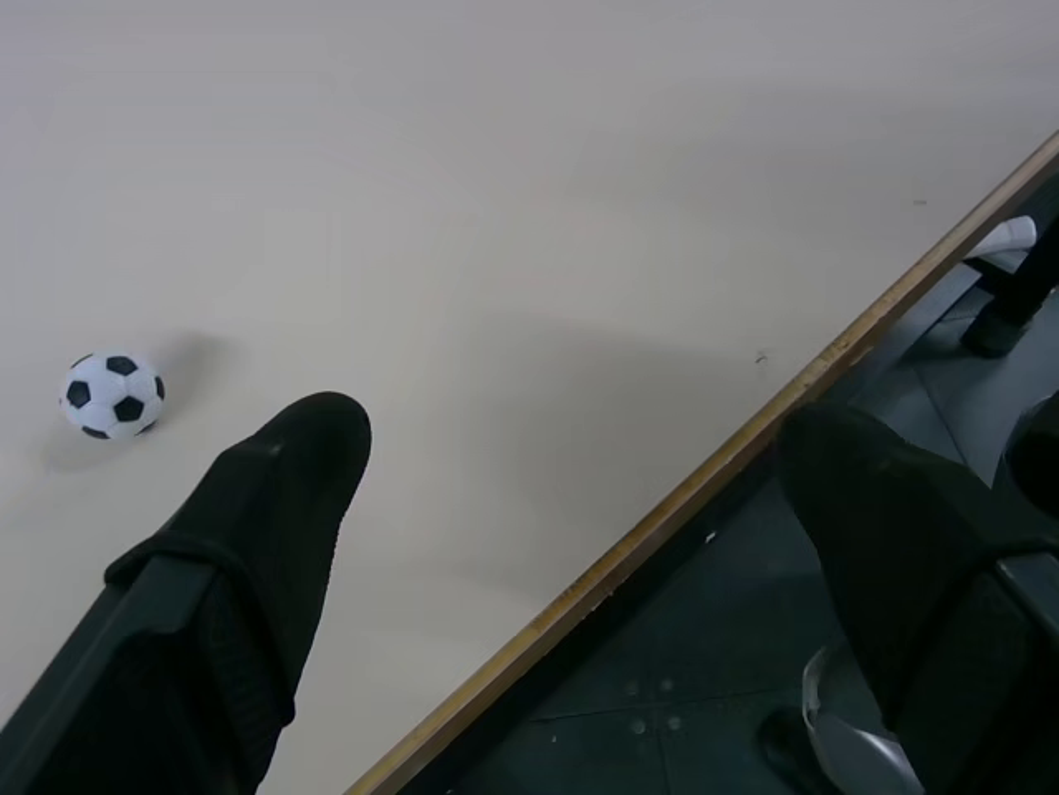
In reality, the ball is 2.8 cm wide.
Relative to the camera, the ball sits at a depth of 17.4 cm.
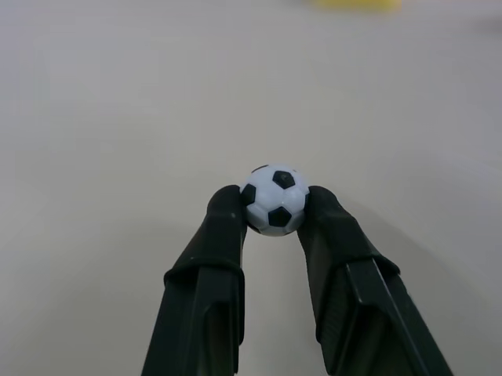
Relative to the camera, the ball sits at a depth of 8.6 cm.
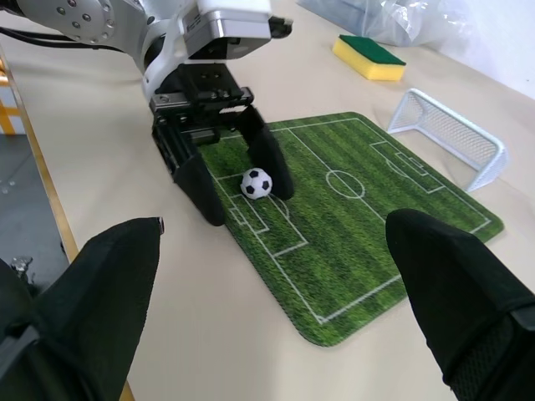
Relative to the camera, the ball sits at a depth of 23.4 cm.
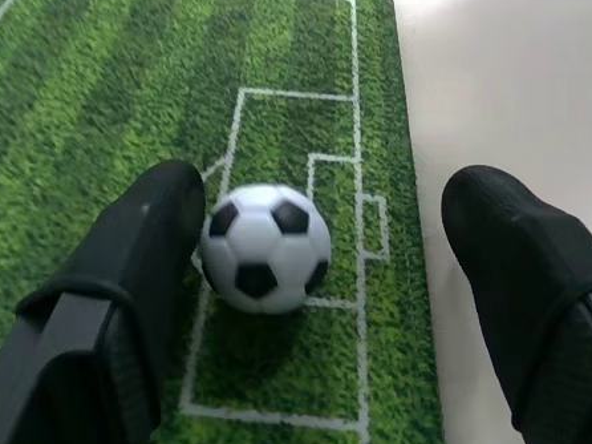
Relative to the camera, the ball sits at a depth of 9.0 cm.
